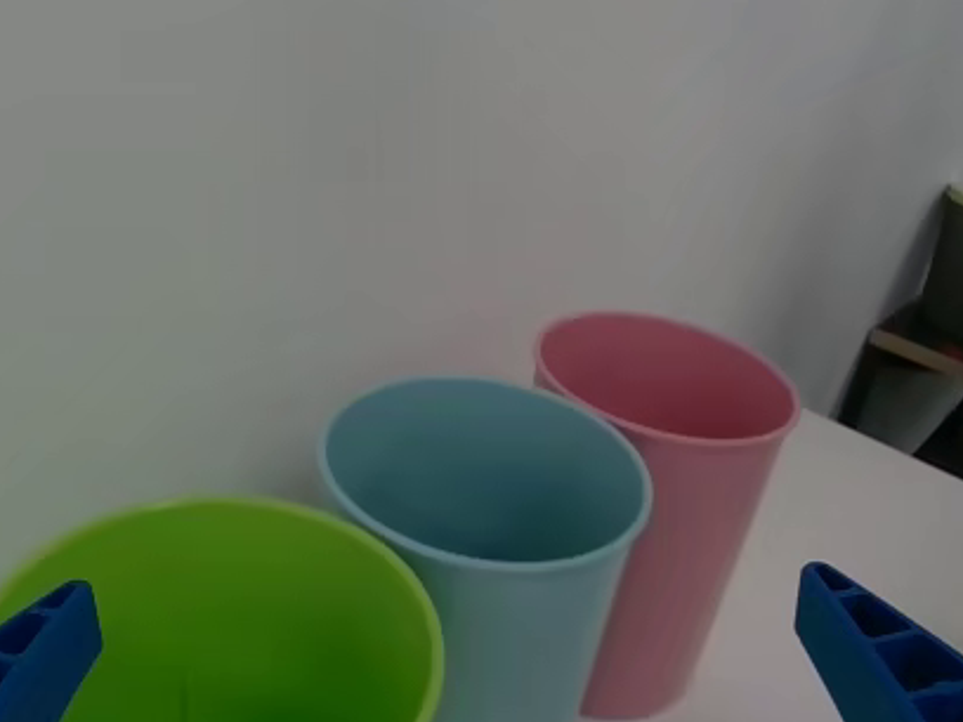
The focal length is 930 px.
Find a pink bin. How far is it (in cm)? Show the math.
Pixel: (666, 612)
Edge pixels: (657, 318), (703, 643)
Size in the image = √((703 − 657)² + (643 − 318)²) = 328 px
Real size ≈ 21.8 cm
Distance = focal length × real size / size in the image = 930 × 21.8 / 328 = 61.8 cm
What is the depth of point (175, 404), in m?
0.509
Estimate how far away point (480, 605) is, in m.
0.396
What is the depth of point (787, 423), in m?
0.534
